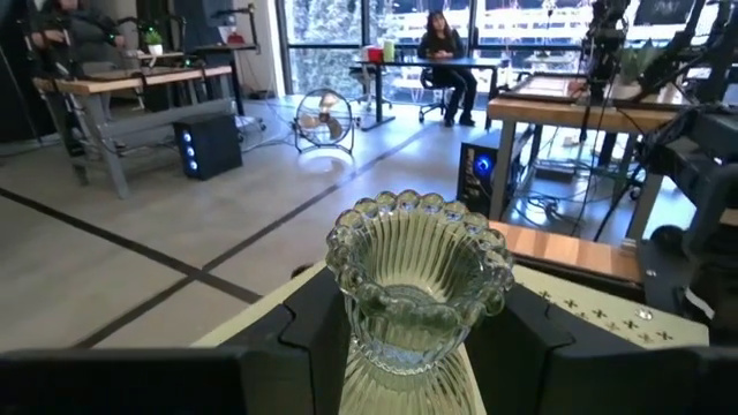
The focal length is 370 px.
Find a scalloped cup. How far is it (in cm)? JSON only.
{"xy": [397, 339], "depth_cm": 7.6}
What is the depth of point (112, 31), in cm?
303.4
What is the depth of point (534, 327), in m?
0.065
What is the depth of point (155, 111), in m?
3.193
